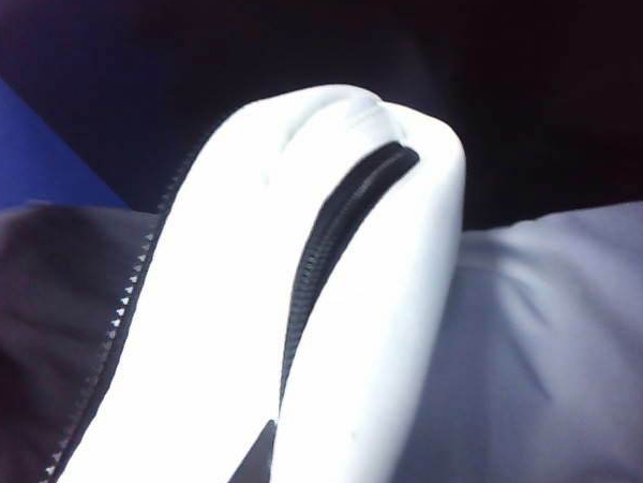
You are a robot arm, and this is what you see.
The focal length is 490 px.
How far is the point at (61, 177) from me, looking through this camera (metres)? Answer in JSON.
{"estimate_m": 0.651}
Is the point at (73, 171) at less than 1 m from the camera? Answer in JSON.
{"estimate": true}
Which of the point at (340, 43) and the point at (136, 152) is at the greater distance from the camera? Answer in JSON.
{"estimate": "point at (136, 152)"}
